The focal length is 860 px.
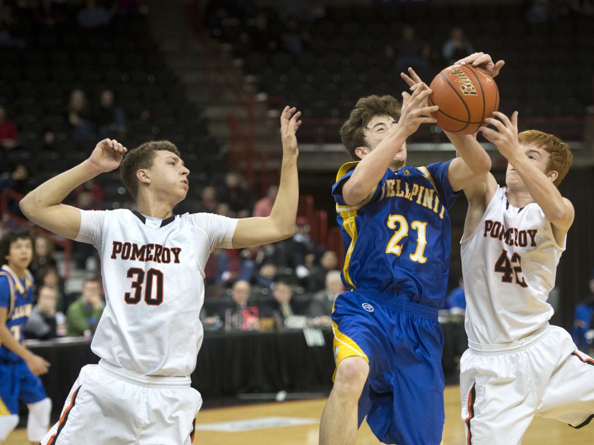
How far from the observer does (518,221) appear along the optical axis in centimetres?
440

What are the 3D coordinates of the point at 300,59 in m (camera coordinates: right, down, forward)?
(0.08, -3.42, 18.09)

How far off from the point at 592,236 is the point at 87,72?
34.6 ft

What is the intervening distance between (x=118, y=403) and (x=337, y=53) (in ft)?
50.8

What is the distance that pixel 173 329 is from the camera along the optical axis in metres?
3.81

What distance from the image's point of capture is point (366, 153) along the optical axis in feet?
14.7

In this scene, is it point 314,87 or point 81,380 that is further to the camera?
point 314,87

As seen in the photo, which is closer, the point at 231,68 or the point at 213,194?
the point at 213,194

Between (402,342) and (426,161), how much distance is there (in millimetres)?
12793

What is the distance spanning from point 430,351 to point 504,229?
766mm

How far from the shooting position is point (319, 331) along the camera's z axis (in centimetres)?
1081

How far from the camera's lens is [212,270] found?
1274cm

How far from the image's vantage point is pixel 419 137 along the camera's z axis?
55.2 ft

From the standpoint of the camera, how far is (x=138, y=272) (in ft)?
12.7

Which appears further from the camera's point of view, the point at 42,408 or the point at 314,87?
the point at 314,87

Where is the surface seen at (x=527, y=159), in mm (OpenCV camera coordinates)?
(1097, -302, 4081)

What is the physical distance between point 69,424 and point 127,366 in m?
0.35

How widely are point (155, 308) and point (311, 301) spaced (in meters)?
7.99

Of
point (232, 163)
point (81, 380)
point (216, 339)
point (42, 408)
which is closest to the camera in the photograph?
point (81, 380)

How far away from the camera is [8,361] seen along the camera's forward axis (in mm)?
6530

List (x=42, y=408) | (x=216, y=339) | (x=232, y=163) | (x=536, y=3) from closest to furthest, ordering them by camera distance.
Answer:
(x=42, y=408), (x=216, y=339), (x=232, y=163), (x=536, y=3)

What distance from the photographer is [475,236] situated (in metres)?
4.48

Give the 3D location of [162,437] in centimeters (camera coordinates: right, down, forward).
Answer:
(-58, 93, 370)
